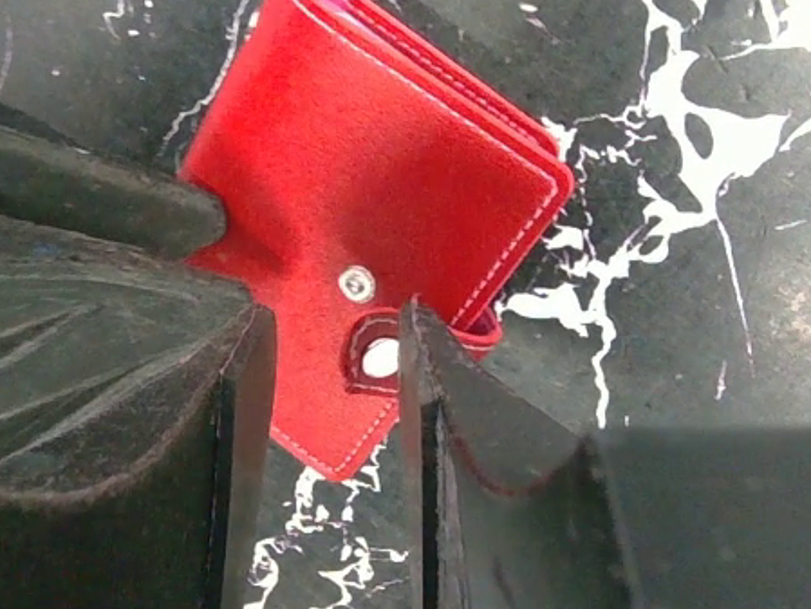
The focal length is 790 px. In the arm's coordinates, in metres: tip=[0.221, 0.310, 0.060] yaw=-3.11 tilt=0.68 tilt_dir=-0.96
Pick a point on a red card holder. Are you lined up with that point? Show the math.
Red card holder: pixel (391, 183)
Going straight down, the gripper lands at: (391, 267)
Offset right in the picture ≈ 0.001 m
Offset up in the picture ≈ 0.020 m
Picture right, in the arm's axes = (cos(yaw), sin(yaw)) = (cos(-3.11), sin(-3.11)) = (-1.000, -0.032)
Picture up, in the arm's axes = (-sin(yaw), cos(yaw)) = (0.032, -1.000)
Move = offset right × picture right + offset up × picture up = 0.001 × (-1.000, -0.032) + 0.020 × (0.032, -1.000) = (0.000, -0.020) m
Target = tip + move = (0.221, 0.310) + (0.000, -0.020) = (0.221, 0.290) m
Distance to move = √(0.000² + (-0.020)²) = 0.02000 m
Lined up (within 0.02 m)? 0.02000 ≥ 0.02, so no
